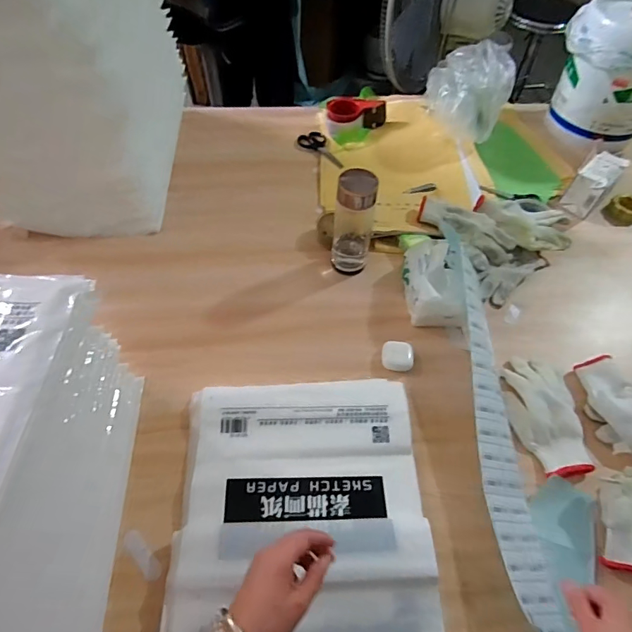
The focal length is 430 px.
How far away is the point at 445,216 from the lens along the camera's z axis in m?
0.809

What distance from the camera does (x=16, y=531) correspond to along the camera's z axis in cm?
34.1

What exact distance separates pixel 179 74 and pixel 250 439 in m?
0.837

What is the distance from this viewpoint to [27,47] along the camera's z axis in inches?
22.36

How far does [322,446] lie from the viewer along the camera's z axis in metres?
0.581

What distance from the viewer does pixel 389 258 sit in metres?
0.812

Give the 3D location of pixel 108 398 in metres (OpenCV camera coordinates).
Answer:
(-0.260, 0.103, 0.532)

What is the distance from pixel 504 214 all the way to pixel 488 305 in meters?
0.196

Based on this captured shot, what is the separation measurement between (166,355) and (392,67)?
3.042 ft

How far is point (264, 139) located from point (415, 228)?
0.448 meters

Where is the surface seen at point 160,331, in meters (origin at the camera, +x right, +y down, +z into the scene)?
(-0.259, 0.026, 0.707)

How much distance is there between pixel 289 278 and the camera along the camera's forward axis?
2.599 feet

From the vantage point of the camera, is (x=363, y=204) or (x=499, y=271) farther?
(x=499, y=271)

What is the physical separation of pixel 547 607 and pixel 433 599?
13.9cm

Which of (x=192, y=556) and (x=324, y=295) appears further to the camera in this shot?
(x=324, y=295)

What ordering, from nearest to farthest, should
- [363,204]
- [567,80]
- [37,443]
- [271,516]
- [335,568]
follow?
[37,443] → [335,568] → [271,516] → [363,204] → [567,80]

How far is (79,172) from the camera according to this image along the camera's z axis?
752mm

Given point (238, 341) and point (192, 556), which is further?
point (238, 341)

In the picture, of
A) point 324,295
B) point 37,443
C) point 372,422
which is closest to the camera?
point 37,443

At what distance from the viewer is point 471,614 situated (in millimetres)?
494

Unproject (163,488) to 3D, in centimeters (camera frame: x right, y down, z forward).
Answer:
(-20.4, 23.0, 56.8)

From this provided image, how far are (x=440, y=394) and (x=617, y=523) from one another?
0.256 meters

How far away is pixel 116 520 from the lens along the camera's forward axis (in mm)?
530
